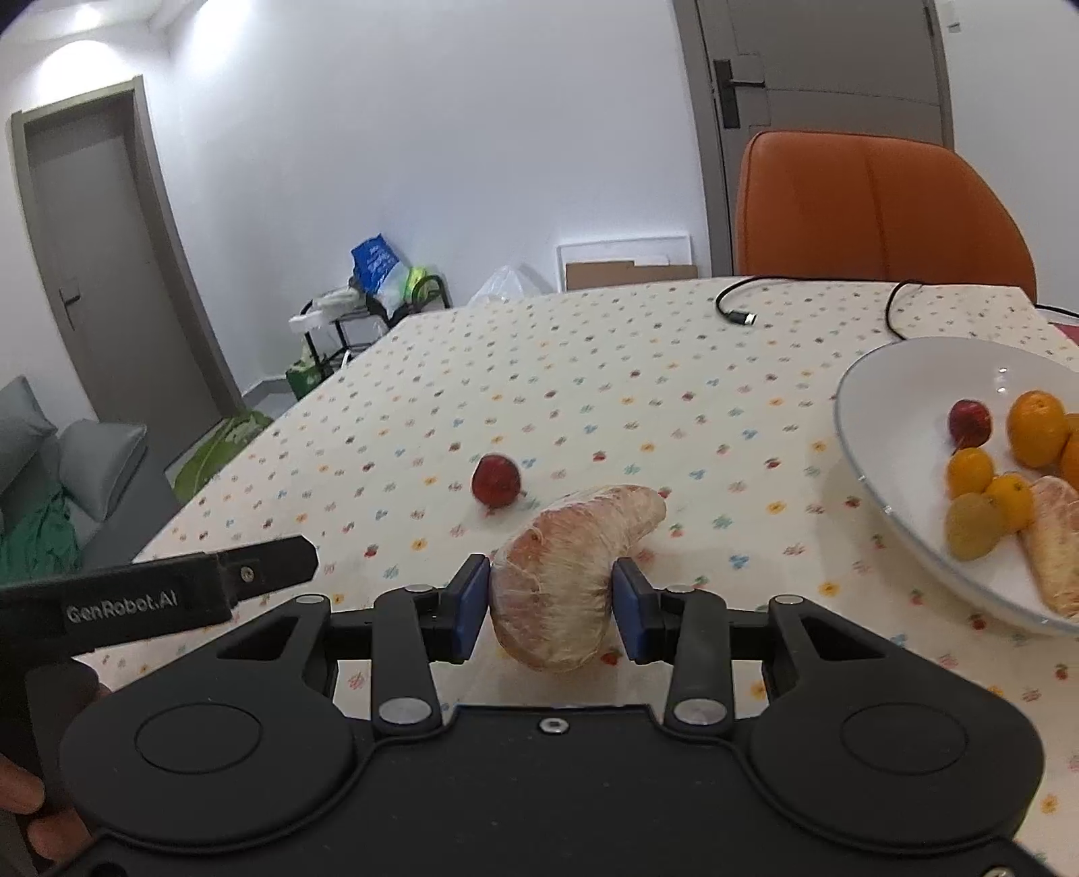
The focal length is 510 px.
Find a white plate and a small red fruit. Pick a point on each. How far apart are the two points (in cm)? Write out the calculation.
White plate: pixel (897, 397), depth ~ 21.4 cm
Small red fruit: pixel (496, 479), depth ~ 23.2 cm
Difference in the image plane ~ 20.6 cm
Depth difference = 23.2 - 21.4 = 1.8 cm
Distance = sqrt(difference in the image plane**2 + depth difference**2) = sqrt(20.6**2 + 1.8**2) = 20.7 cm
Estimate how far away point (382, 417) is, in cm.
35.5
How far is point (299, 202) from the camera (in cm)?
181.8
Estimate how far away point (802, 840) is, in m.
0.033
